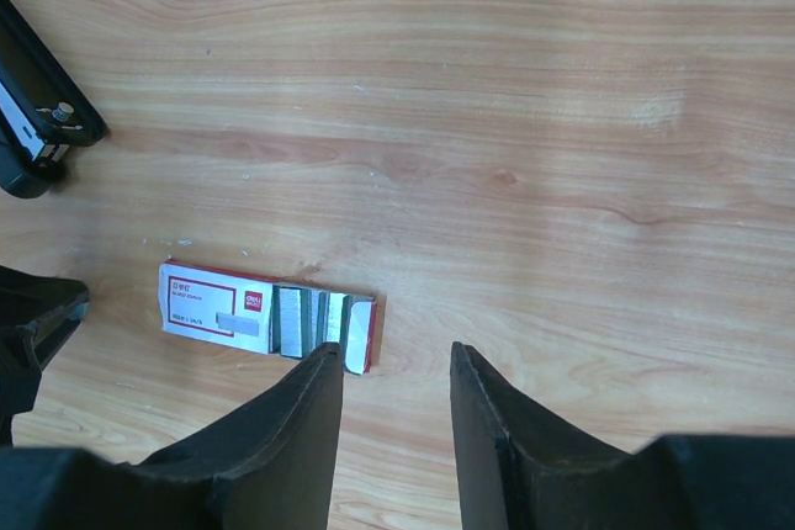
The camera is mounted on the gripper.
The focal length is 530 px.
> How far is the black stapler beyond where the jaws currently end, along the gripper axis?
16.9 cm
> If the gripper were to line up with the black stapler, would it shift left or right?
left
